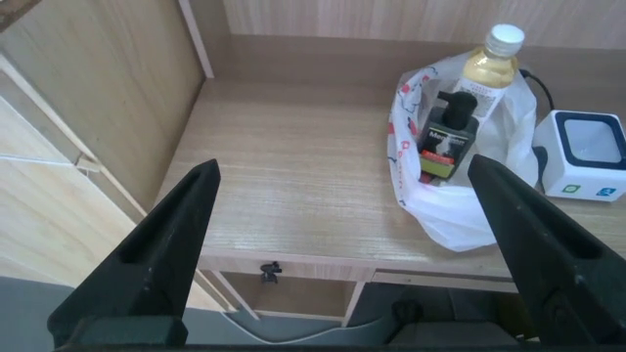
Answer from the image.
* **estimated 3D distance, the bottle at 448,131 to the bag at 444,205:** 10.1 centimetres
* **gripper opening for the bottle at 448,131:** 6.3 centimetres
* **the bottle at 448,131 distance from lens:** 40.7 centimetres
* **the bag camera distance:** 36.8 centimetres
